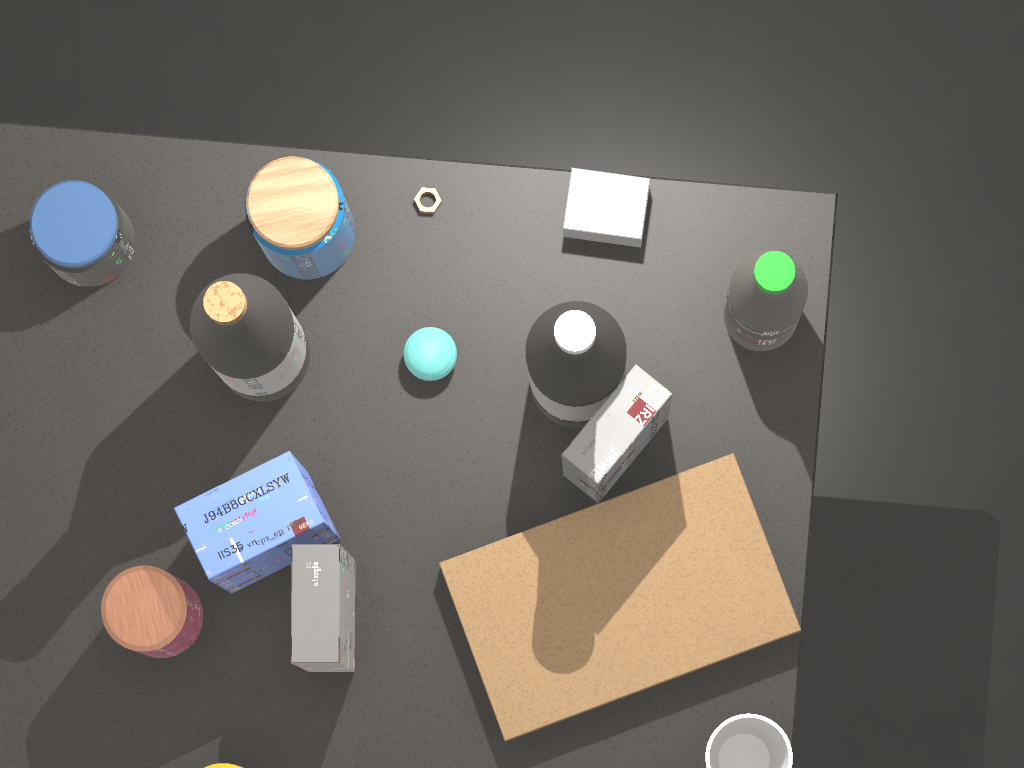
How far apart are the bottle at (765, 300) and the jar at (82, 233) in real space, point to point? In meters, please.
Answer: 0.54
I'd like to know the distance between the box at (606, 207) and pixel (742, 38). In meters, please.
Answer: 0.94
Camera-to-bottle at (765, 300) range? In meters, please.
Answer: 2.69
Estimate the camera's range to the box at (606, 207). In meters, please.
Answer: 2.84
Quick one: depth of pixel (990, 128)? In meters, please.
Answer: 3.72
